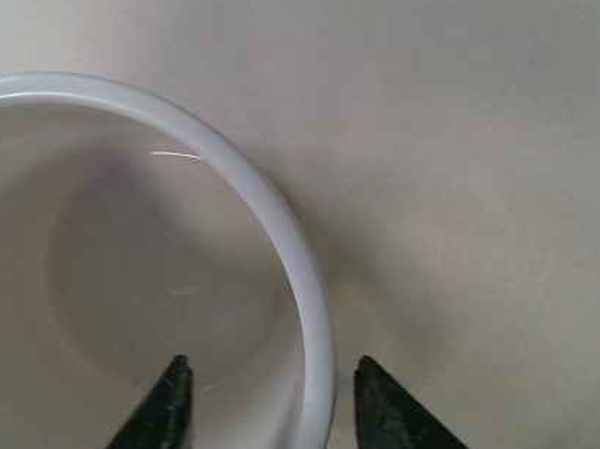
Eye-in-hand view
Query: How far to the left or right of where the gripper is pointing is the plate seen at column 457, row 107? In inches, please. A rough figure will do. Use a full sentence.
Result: I need to move sideways to line up with the plate seen at column 457, row 107, and the move is 2in right.
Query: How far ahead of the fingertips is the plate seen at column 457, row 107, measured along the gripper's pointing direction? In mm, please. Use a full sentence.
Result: Looking down the gripper's axis, the fingertips are behind the plate seen at column 457, row 107 by 86mm.
